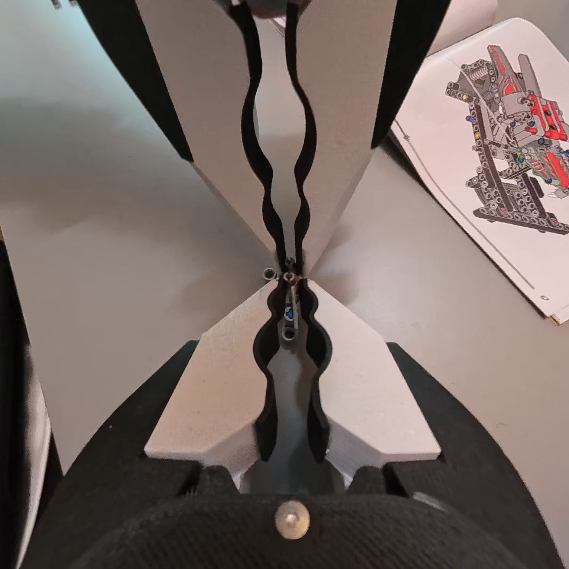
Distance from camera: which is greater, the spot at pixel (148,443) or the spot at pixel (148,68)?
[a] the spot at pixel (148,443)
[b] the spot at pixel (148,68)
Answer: [b]
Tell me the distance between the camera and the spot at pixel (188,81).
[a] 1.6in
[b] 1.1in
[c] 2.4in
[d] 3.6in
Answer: [d]
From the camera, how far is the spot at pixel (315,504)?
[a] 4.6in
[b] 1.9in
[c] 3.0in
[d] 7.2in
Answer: [b]
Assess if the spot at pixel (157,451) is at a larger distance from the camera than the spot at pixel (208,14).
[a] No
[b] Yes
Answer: [a]
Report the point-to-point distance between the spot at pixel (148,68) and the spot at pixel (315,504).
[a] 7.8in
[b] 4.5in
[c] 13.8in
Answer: [b]
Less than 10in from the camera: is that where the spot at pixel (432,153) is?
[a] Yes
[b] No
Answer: [a]
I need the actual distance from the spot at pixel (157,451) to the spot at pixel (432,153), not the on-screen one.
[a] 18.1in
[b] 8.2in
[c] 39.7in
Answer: [b]
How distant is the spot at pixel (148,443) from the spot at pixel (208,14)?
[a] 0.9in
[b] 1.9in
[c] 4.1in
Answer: [c]
